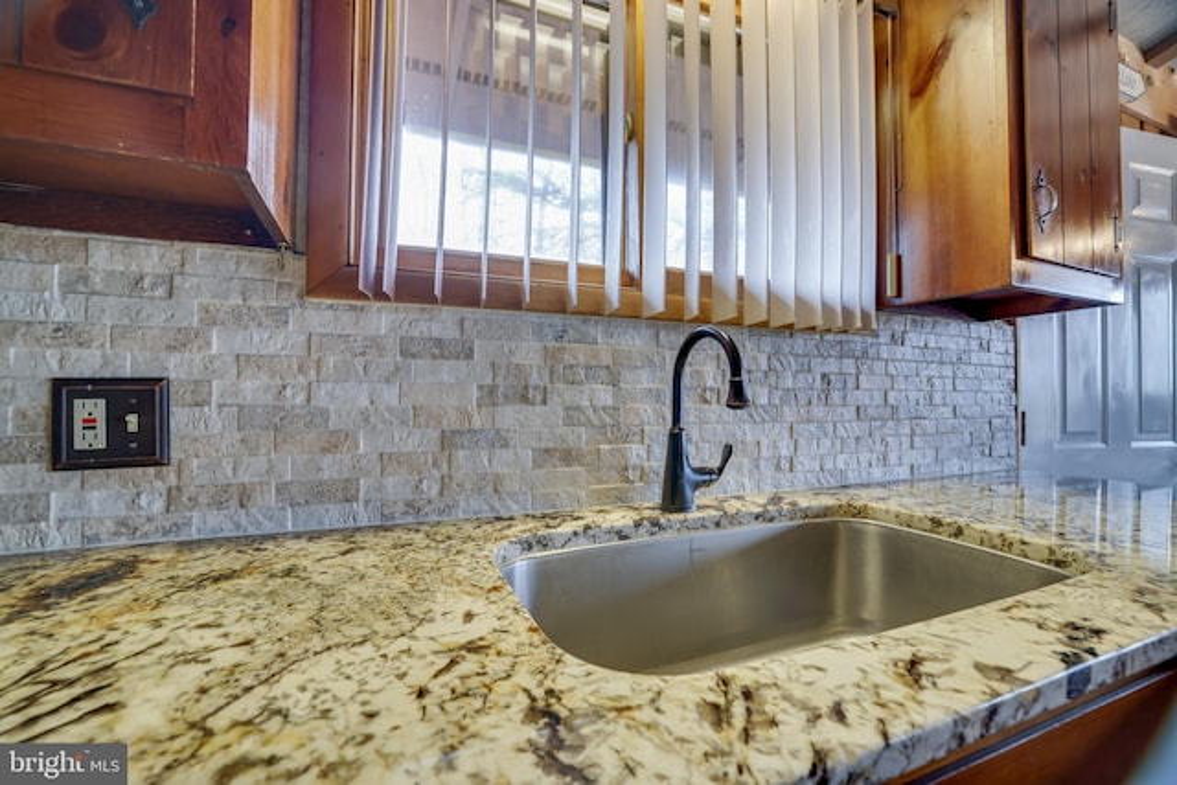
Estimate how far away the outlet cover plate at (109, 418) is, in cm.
67.3
